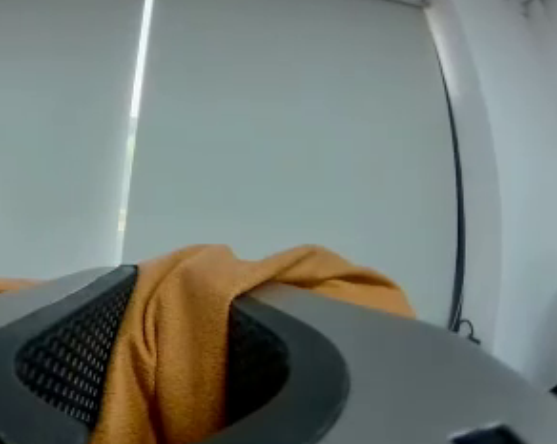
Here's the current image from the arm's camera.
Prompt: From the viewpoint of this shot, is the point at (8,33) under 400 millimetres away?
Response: no

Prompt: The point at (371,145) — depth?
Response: The camera is 136.4 centimetres from the point at (371,145).

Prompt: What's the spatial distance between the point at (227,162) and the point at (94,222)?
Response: I'd say 60.0 centimetres.

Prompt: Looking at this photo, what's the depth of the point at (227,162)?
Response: 115.1 centimetres from the camera.

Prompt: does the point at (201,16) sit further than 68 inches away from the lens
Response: no

